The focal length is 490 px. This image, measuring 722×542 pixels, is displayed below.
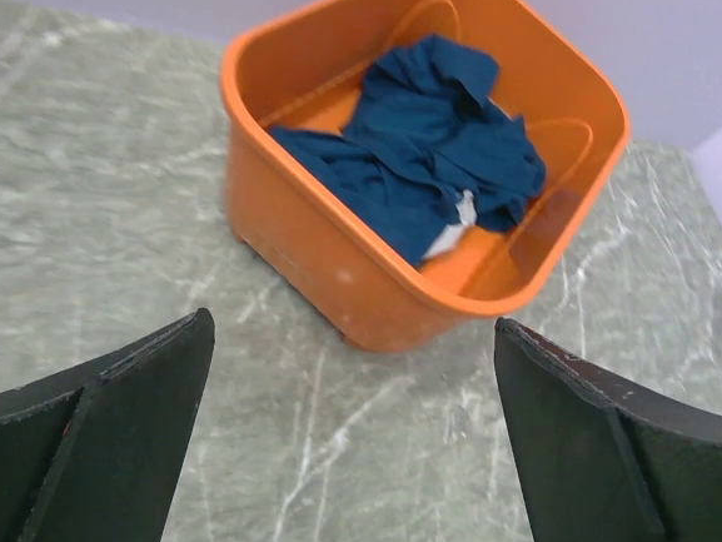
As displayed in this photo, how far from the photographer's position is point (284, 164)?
0.305 metres

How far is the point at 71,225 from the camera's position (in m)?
0.410

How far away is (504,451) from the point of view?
0.462 metres

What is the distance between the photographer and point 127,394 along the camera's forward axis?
0.099m

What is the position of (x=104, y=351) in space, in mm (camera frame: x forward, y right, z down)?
(376, -196, 61)

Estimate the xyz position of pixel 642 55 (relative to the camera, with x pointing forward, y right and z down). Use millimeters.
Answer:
(663, 391, -299)

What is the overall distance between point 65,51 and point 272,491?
45.8cm

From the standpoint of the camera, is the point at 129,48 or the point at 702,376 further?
the point at 702,376

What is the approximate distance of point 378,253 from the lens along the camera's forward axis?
0.304m

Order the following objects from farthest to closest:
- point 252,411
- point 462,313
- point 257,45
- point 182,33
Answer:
point 182,33
point 252,411
point 257,45
point 462,313

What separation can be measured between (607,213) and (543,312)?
0.235 m

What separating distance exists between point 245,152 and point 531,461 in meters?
0.280

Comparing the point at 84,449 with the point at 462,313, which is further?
the point at 462,313

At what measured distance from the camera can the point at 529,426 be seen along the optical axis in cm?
11.5

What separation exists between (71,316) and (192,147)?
19.9 cm

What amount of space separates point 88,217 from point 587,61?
0.514 metres

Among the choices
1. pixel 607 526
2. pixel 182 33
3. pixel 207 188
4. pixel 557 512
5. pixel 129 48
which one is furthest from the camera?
pixel 182 33

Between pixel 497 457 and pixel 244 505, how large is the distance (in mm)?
234

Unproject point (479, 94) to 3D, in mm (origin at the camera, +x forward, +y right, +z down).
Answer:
(546, 134, -199)

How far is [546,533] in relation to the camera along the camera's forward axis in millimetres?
104

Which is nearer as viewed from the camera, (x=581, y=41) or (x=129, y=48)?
(x=129, y=48)

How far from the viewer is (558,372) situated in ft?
0.324

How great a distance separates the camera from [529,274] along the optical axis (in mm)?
356
